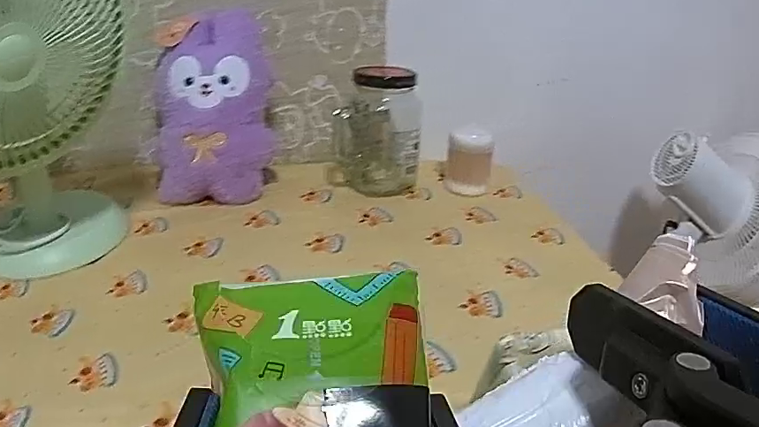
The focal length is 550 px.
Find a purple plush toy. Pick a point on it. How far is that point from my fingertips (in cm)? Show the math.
Where the fingertips would meet: at (311, 405), depth ≈ 13.1 cm
Purple plush toy: at (212, 110), depth ≈ 56.2 cm
Ahead = object depth − fingertip depth = 56.2 − 13.1 = 43.1 cm
Right of the fingertips ≈ -10.7 cm
Down from the fingertips ≈ -19.8 cm
Total distance = √(ahead² + right² + down²) = √(43.1² + (-10.7)² + (-19.8)²) = 48.6 cm
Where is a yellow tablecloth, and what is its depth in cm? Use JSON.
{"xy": [95, 354], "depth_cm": 37.8}
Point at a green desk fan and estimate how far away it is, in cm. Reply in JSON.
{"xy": [7, 88], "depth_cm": 34.6}
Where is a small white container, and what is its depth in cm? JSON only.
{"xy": [471, 159], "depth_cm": 61.2}
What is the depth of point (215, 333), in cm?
10.9
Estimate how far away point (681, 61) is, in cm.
69.4
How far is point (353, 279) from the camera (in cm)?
11.7
